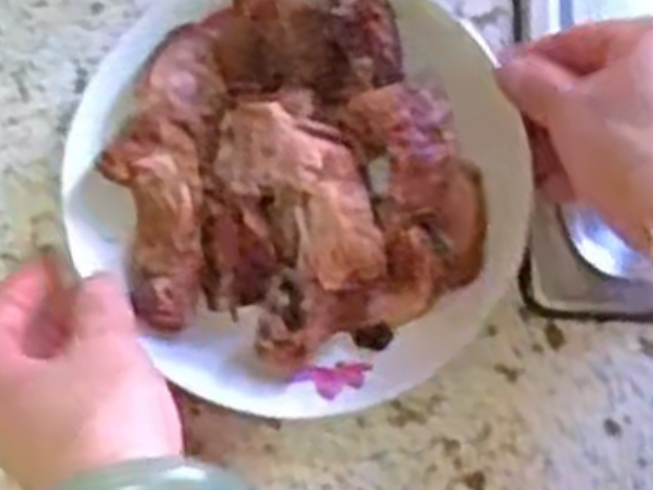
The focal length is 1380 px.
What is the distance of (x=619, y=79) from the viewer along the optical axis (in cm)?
45.0

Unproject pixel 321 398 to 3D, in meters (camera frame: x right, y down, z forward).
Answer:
(-0.002, 0.055, 0.502)

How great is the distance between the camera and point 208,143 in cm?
52.5

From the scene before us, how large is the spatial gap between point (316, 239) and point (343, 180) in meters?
0.024

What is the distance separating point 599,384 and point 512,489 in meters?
0.052

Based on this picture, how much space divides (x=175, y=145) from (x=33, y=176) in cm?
7.0

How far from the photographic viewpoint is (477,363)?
527 mm

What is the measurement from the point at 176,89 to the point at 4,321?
109 mm

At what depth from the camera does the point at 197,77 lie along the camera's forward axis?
525 mm

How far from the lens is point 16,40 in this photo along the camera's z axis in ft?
1.806

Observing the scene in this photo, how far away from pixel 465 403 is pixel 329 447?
0.177 ft

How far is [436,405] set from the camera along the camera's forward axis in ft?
1.722

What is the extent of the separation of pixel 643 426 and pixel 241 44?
209 mm

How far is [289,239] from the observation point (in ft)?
1.662

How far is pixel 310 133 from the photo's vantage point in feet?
1.667

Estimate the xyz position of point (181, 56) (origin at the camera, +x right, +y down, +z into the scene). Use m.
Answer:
(-0.056, -0.072, 0.526)

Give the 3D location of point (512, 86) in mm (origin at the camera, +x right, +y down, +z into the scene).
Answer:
(69, -59, 510)

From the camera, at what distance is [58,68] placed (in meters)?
0.547
